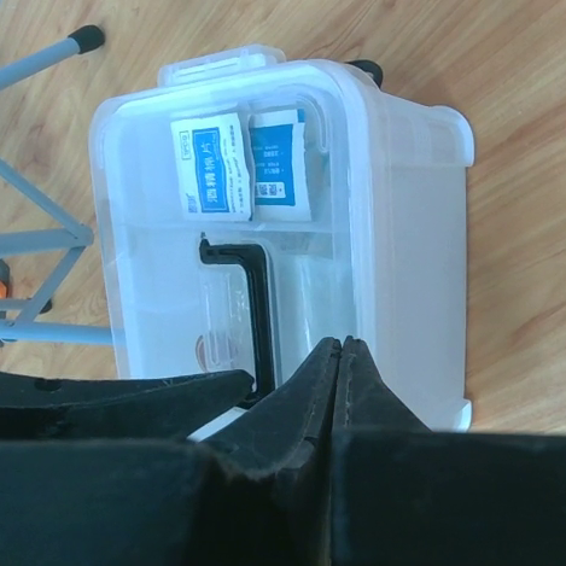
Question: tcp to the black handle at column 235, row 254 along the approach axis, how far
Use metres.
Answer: 0.096 m

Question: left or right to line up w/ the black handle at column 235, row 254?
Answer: left

